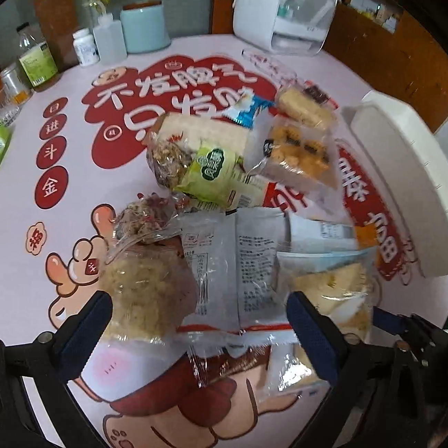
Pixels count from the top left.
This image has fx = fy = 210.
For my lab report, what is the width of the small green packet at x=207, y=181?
3.8 cm
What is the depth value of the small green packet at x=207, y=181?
17.7 cm
